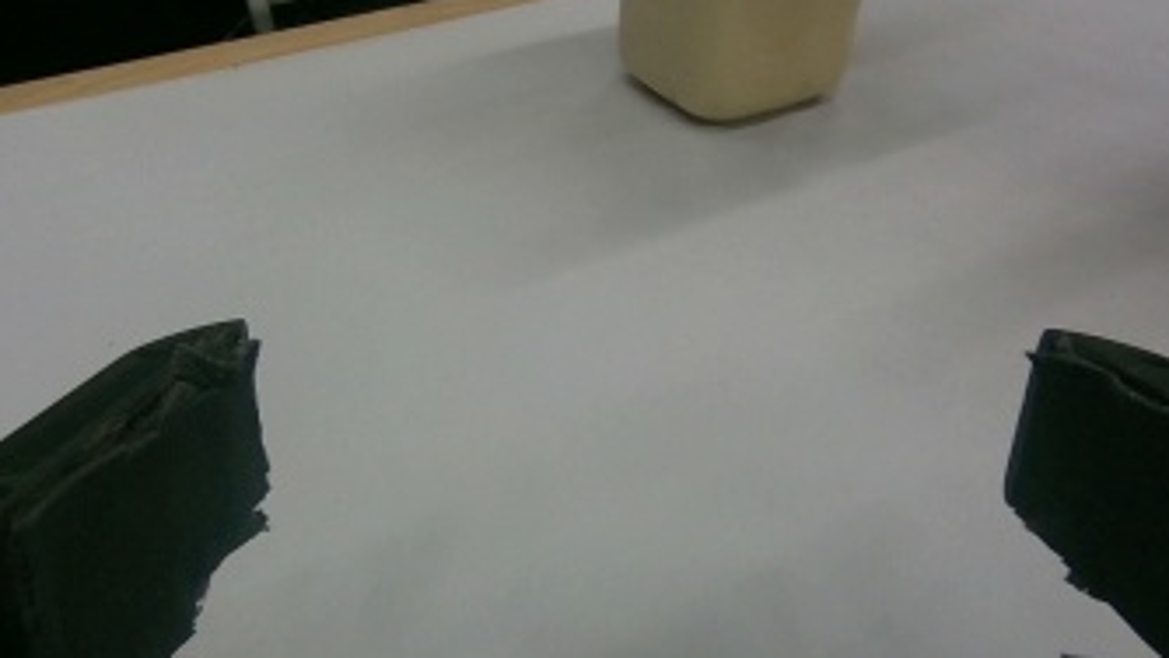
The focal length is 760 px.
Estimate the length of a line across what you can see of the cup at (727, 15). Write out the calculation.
True span ≈ 9.6 cm
Endpoints: (621, 15), (855, 15)
Span in pixels = 855 − 621 = 234 px
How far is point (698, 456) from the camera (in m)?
0.19
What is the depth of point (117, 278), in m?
0.25
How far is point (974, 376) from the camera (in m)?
0.21
